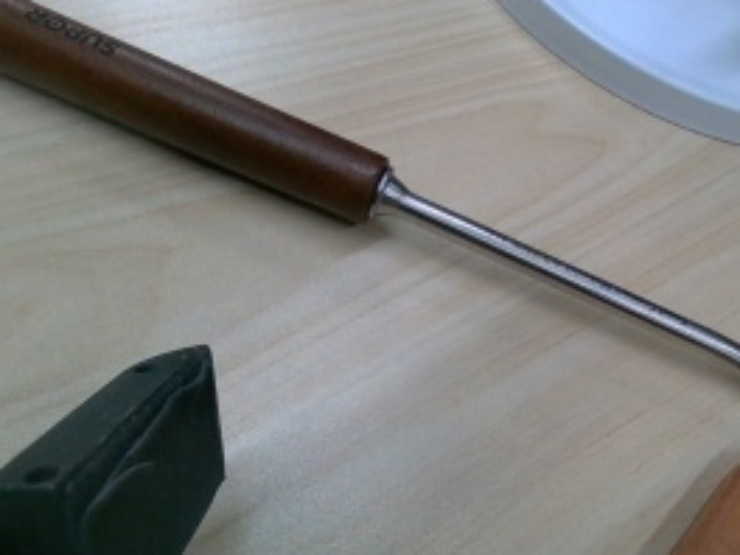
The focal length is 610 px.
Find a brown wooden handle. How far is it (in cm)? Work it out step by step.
Location: (135, 96)
Opposite edges: (116, 120), (146, 50)
Apparent size = sqrt((146 - 116)^2 + (120 - 50)^2) = 76 px
Real size ≈ 1.8 cm
Distance from the camera = focal length * real size / apparent size = 610 * 1.8 / 76 = 14.4 cm
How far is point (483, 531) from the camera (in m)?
0.129
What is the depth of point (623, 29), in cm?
20.6
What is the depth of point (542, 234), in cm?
17.0
